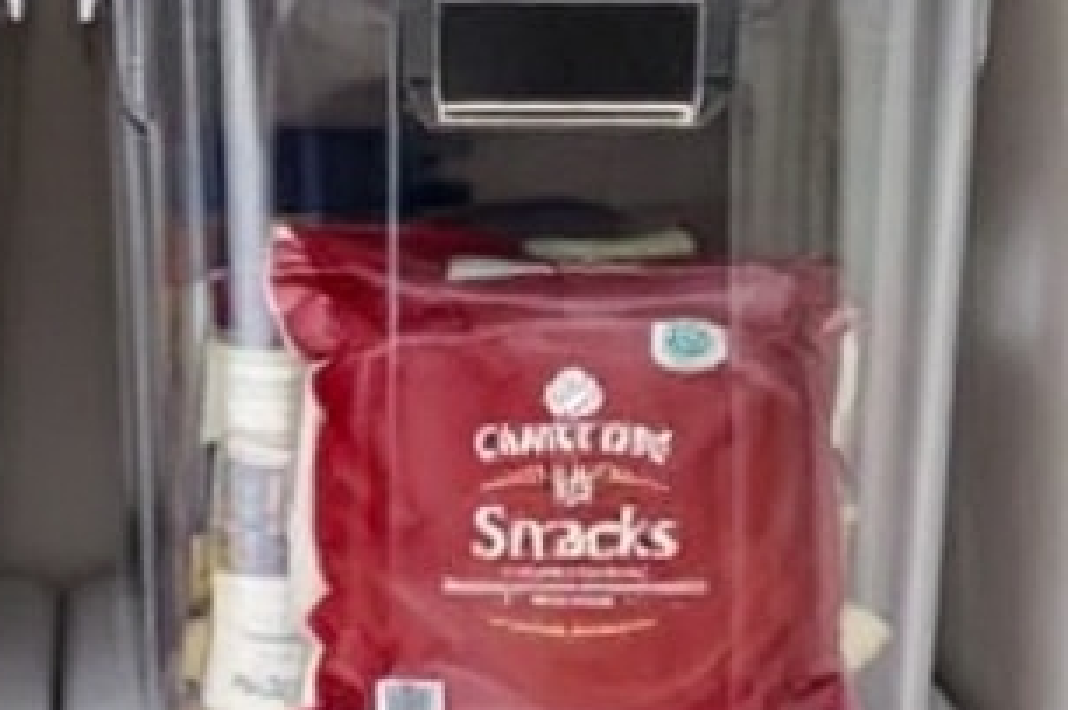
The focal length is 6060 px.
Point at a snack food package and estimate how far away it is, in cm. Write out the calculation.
Pixel: (565, 512)
Opposite edges: (285, 334), (842, 641)
Span in pixels = sqrt((842 - 285)**2 + (641 - 334)**2) = 636 px
Actual span ~ 14.1 cm
Depth = focal length * actual span / span in pixels = 6060 * 14.1 / 636 = 134.3 cm
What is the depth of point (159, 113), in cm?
135.7
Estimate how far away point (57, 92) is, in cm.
161.3
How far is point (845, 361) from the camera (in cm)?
134.6
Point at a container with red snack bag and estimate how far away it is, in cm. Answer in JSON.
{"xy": [541, 302], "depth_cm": 132.8}
